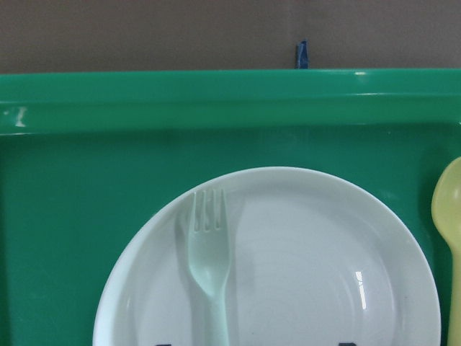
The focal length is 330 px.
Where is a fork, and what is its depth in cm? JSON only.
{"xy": [207, 239], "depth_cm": 18.0}
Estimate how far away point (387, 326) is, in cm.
19.0
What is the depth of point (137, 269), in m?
0.173
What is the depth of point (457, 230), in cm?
18.5
